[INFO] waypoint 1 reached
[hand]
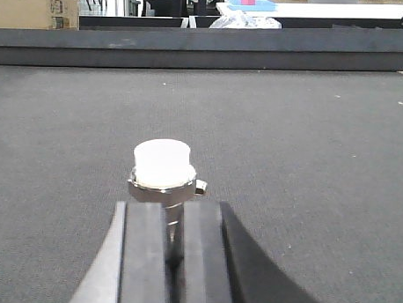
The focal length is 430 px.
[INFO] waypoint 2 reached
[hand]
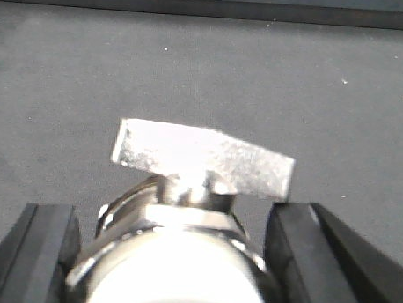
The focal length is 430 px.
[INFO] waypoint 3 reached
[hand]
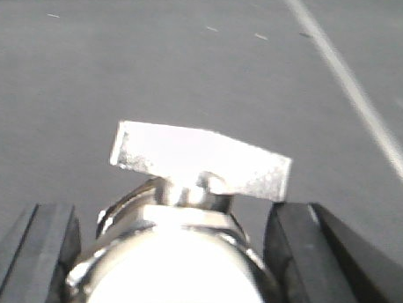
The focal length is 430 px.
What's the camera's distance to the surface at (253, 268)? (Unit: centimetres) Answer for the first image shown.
The depth is 8.7 cm.

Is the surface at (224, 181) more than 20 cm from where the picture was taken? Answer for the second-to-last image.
no

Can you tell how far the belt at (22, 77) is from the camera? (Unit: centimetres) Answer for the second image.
Maybe 68.4 cm.

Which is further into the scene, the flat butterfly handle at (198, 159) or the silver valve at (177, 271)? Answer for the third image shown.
The farther one is the flat butterfly handle.

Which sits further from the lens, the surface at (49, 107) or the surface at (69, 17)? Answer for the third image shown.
I think the surface at (69, 17).

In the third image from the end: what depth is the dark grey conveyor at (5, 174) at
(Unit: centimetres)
About 48.3 cm.

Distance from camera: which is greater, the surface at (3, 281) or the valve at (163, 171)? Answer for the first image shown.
The surface at (3, 281), it's more distant.

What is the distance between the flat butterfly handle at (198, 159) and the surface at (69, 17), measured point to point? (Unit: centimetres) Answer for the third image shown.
About 81.9 cm, straight-line.

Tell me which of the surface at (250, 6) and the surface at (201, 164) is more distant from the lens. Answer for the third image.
That would be the surface at (250, 6).

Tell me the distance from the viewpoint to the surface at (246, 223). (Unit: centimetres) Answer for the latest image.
The surface at (246, 223) sits about 52.0 cm away.

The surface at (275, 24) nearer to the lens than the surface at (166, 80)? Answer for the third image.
no

